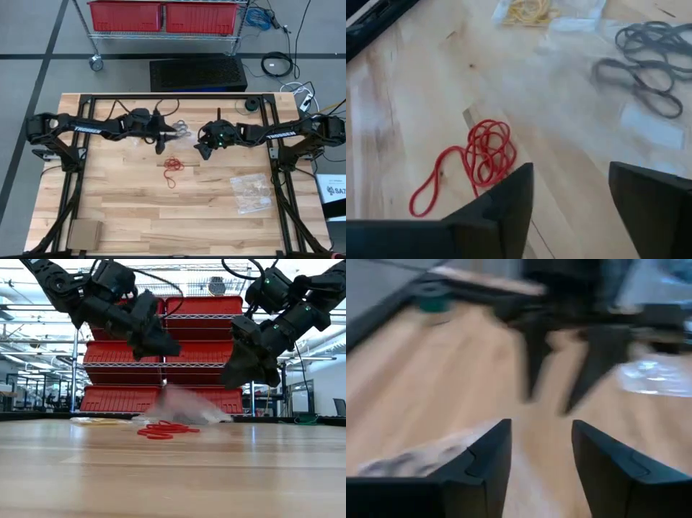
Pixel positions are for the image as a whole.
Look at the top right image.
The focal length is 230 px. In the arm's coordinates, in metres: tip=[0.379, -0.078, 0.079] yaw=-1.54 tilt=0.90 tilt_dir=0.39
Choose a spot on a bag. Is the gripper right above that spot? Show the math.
Bag: pixel (656, 86)
Spot straight below the gripper: (607, 199)
Offset right in the picture ~ 0.051 m
Offset up in the picture ~ 0.089 m
Picture right, in the arm's axes = (cos(yaw), sin(yaw)) = (cos(-1.54), sin(-1.54)) = (0.031, -1.000)
Picture up, in the arm's axes = (-sin(yaw), cos(yaw)) = (1.000, 0.031)
Move = offset right * picture right + offset up * picture up = 0.051 * (0.031, -1.000) + 0.089 * (1.000, 0.031) = (0.091, -0.048) m
Goal = tip + move = (0.379, -0.078) + (0.091, -0.048) = (0.470, -0.126) m
Length of the move = sqrt(0.091**2 + (-0.048)**2) = 0.103 m
Lined up (within 0.02 m)? 0.103 >= 0.02, so no
